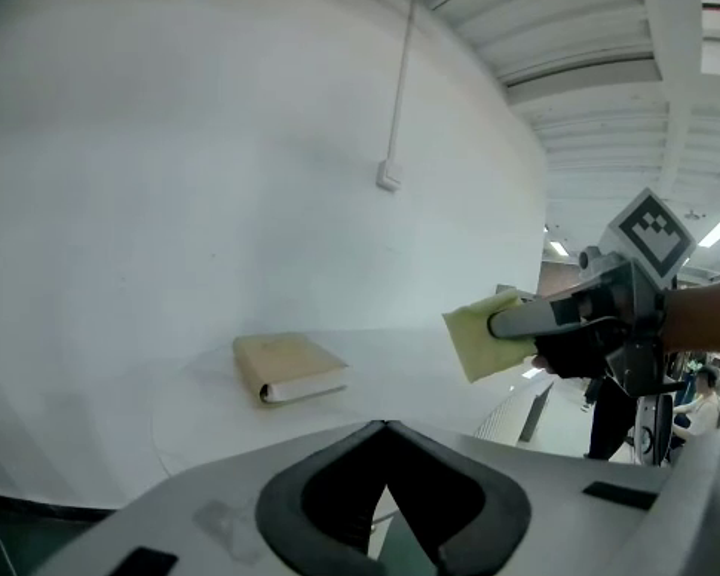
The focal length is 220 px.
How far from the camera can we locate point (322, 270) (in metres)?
0.723

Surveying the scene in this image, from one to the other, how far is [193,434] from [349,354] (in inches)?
15.47

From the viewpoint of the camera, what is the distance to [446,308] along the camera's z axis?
3.468 feet

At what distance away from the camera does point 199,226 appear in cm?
53.1

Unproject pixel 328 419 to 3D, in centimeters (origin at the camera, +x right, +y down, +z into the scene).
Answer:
(-4.9, 19.1, 29.5)

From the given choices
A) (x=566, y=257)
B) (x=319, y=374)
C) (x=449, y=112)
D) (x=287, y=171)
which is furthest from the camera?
(x=566, y=257)

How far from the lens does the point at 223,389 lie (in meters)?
0.325

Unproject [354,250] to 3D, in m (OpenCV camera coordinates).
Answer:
(-0.021, -0.130, 0.770)

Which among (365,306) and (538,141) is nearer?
(365,306)

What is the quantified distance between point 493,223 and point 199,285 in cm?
145.6

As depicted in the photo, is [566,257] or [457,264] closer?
[457,264]

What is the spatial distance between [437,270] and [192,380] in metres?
0.961

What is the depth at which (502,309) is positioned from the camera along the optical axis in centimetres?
17.9

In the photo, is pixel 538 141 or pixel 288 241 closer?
pixel 288 241

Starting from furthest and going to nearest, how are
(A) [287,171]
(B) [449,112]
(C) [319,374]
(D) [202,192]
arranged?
(B) [449,112]
(A) [287,171]
(D) [202,192]
(C) [319,374]

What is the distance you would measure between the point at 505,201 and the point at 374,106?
1.052 metres

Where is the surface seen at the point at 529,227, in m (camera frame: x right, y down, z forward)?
(1.357, -0.524, 1.525)

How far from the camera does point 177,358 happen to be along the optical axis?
0.520 m

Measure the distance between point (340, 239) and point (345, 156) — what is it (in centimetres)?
28.5

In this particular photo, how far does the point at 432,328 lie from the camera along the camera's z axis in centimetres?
99.6

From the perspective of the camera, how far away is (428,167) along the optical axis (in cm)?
89.9

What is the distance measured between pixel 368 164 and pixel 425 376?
2.352ft

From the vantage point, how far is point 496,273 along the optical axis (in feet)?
4.248
